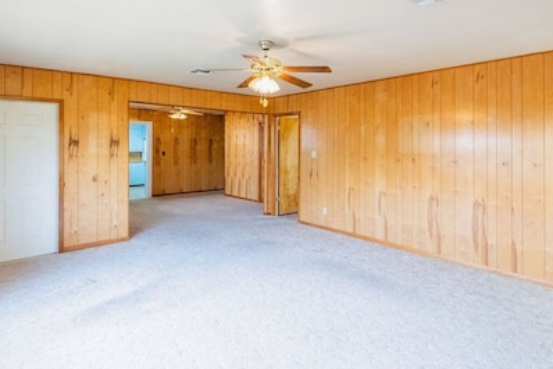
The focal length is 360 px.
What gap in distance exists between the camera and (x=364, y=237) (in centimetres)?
552

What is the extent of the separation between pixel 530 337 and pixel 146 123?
366 inches

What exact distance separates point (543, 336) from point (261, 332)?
2104 millimetres

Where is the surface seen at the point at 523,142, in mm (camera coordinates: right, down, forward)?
(2648, -449, 3596)

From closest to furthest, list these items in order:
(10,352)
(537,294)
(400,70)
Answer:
(10,352) < (537,294) < (400,70)

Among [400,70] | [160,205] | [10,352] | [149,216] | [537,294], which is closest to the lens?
[10,352]

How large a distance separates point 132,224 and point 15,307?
3.23m

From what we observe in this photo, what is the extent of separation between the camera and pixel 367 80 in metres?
5.10

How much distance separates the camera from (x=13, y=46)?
3758mm

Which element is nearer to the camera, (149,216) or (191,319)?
(191,319)

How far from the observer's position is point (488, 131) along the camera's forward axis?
3.87 m

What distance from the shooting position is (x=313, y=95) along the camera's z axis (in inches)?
244

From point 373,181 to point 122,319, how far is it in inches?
142

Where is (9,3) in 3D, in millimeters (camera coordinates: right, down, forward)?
(-1831, -1267, 2616)

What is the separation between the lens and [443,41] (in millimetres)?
3090

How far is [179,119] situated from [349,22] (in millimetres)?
8178

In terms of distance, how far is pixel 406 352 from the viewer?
2529 millimetres

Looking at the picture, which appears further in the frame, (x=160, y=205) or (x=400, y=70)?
(x=160, y=205)

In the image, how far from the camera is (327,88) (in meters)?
5.87

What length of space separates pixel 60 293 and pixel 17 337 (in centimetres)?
83

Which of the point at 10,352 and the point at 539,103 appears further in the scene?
the point at 539,103

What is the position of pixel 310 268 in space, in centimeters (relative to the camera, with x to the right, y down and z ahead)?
(42, 94, 430)

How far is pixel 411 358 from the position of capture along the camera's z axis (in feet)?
8.08
